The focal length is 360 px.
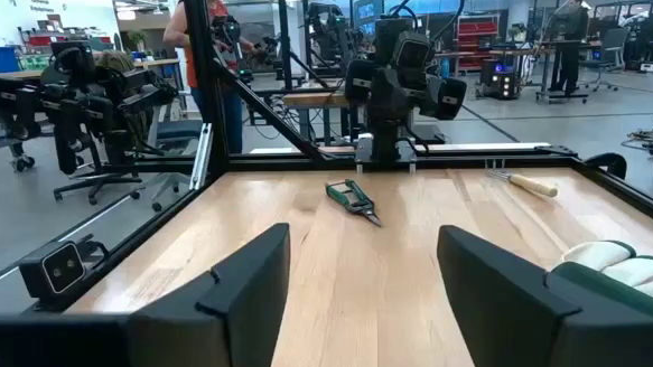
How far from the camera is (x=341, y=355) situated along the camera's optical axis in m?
0.309

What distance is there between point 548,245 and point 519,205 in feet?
0.396

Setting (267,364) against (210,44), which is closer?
(267,364)

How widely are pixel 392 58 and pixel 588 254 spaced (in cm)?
38.8

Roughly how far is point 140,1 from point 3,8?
58.83 inches

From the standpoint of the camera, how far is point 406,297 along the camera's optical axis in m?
0.373

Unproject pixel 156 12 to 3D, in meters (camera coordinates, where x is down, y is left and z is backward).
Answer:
(-2.414, 2.400, -5.129)

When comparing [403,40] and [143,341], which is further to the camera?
[403,40]

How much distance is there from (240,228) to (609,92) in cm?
651.6

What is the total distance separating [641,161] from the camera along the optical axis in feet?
10.586

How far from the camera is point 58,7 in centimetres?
459.1

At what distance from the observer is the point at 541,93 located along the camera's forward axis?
5119mm

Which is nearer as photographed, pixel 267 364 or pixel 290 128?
pixel 267 364

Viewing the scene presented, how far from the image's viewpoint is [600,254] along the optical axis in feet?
1.010

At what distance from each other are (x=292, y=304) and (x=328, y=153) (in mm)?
456

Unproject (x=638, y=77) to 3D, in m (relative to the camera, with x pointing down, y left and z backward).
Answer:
(-1.513, -4.475, -5.021)

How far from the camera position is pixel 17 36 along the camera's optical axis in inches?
166.44

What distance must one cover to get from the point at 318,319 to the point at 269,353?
28.0 cm

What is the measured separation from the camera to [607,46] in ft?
15.884

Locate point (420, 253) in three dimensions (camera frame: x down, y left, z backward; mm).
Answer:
(87, -117, -449)

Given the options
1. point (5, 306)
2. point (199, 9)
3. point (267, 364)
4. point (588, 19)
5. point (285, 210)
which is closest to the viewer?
point (267, 364)

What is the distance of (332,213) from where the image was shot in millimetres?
578

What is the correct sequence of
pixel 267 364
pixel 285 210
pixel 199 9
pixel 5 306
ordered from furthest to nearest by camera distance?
1. pixel 199 9
2. pixel 285 210
3. pixel 5 306
4. pixel 267 364
